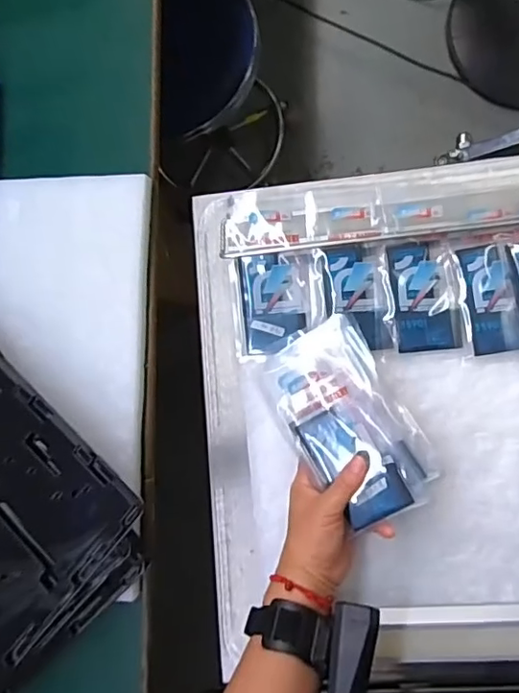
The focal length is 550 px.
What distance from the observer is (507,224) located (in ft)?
1.65

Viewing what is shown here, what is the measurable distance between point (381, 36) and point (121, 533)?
1.22m

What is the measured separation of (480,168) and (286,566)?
42.6 cm

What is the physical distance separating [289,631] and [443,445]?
0.695 ft

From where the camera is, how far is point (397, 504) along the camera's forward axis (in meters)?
0.49

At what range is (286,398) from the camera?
510 mm

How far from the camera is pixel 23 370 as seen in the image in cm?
58.3

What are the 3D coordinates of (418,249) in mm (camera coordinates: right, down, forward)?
(154, -95, 521)

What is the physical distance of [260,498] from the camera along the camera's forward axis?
563 millimetres

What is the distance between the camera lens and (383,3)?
1.23m

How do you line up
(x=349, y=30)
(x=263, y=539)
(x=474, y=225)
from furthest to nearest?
(x=349, y=30), (x=263, y=539), (x=474, y=225)

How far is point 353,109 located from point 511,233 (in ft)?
2.77

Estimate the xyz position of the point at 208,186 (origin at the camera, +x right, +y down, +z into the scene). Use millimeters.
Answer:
(-113, -360, 1219)

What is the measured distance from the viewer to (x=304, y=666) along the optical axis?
1.470 ft

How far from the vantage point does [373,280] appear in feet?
1.74

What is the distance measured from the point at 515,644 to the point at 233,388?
35.2cm

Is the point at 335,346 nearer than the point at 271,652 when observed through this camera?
No

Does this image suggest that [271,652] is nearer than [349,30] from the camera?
Yes

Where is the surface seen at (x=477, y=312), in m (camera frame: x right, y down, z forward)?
(0.209, -0.033, 0.520)

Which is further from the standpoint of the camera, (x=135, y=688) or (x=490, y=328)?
(x=135, y=688)

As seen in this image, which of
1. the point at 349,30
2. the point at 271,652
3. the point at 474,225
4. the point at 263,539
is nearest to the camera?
the point at 271,652

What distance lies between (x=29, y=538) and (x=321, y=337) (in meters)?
0.32

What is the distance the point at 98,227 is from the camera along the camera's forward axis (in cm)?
57.2
